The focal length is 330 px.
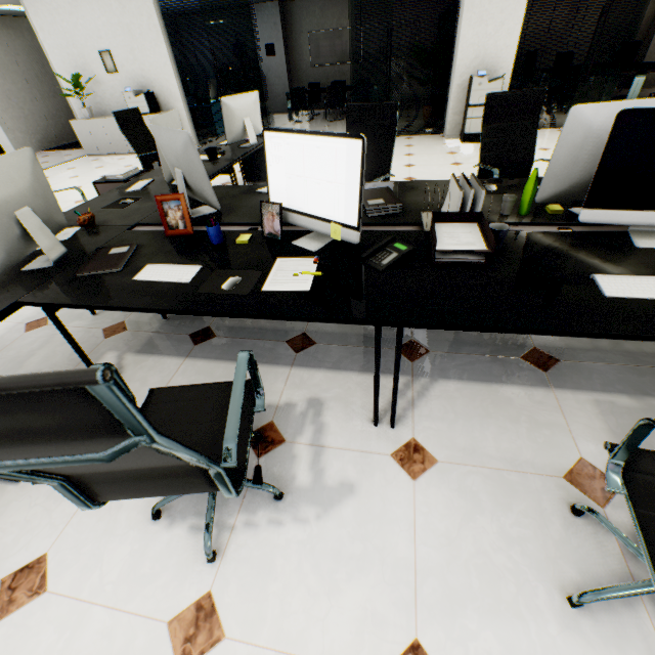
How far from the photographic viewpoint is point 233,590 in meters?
1.23

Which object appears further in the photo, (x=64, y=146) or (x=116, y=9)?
(x=64, y=146)

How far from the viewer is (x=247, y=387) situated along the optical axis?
4.56ft

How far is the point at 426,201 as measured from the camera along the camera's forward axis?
2.10 m

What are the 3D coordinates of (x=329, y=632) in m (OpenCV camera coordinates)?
(0.01, 1.04, 1.11)

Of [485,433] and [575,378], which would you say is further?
[575,378]

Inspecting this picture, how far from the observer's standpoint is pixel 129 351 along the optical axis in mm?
2338

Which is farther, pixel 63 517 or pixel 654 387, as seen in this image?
pixel 654 387

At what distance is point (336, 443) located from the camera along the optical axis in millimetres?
1656

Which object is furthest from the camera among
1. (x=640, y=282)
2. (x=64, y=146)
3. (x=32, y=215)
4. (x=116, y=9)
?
(x=64, y=146)

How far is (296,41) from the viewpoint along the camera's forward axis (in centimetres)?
1127

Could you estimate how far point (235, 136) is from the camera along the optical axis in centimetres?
379

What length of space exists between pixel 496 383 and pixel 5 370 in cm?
323

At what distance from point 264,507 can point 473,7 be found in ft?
26.2

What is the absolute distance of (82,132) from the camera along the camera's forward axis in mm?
8062

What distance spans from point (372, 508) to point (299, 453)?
425 millimetres

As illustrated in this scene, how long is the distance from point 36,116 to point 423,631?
14.2 metres

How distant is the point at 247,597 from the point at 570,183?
7.64ft

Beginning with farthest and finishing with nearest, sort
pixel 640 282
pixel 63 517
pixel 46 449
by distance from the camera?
pixel 63 517, pixel 640 282, pixel 46 449

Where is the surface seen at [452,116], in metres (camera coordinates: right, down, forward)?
(2.52, -4.25, 6.59)

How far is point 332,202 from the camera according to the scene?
1.52 meters

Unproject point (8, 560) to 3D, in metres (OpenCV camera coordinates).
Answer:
(-1.33, 0.97, 1.36)

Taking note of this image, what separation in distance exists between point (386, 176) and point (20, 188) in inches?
92.4
